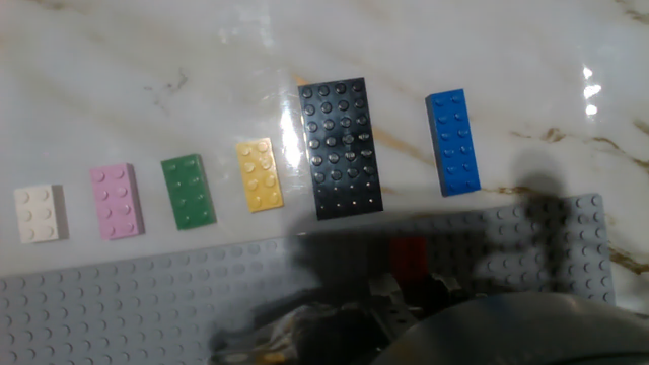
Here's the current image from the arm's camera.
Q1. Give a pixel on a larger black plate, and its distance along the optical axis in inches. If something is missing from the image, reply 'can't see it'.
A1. (340,148), 8.5 inches

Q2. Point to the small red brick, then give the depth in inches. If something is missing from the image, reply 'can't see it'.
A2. (410,258), 8.4 inches

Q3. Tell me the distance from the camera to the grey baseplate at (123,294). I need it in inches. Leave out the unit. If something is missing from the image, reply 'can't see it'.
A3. 8.3

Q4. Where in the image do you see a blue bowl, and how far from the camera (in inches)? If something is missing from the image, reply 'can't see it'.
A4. can't see it

